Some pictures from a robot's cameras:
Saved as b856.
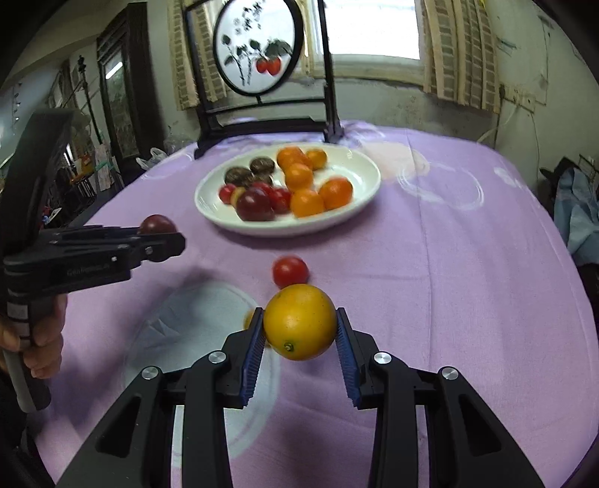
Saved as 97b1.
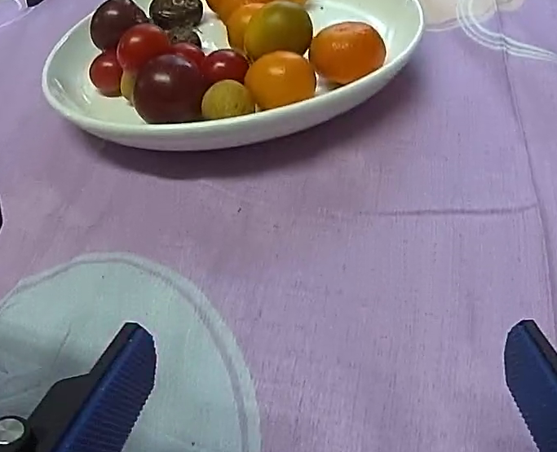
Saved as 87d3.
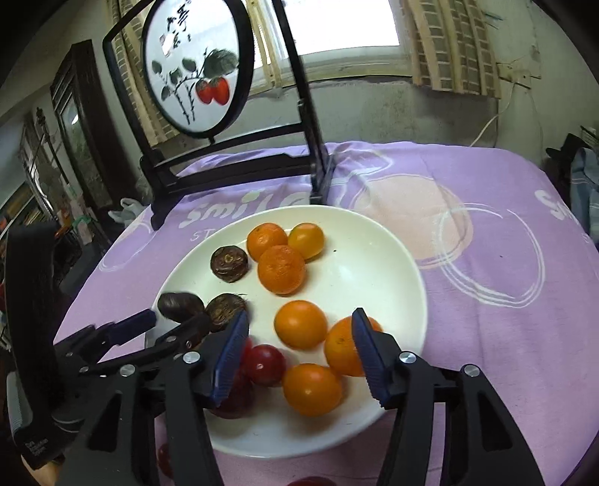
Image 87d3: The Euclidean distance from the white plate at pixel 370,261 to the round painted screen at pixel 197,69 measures 0.353 m.
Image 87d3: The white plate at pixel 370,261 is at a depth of 0.215 m.
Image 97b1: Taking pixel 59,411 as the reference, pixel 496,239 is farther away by 0.125 m.
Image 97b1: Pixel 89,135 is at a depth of 0.300 m.
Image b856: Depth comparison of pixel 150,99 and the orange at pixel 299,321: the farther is pixel 150,99.
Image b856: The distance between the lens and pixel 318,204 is 0.242 m.
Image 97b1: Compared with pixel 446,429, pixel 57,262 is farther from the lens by 0.076 m.
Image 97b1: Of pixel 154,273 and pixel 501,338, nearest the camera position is pixel 501,338.
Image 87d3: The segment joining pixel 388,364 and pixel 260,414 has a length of 0.118 m.
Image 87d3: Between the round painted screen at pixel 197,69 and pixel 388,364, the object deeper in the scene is the round painted screen at pixel 197,69.
